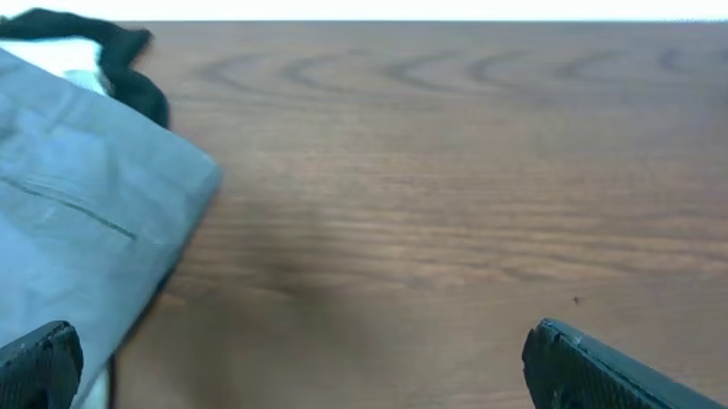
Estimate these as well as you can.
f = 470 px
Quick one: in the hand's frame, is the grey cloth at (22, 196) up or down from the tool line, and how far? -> down: 3.4 in
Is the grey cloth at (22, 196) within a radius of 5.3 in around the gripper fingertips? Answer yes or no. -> no
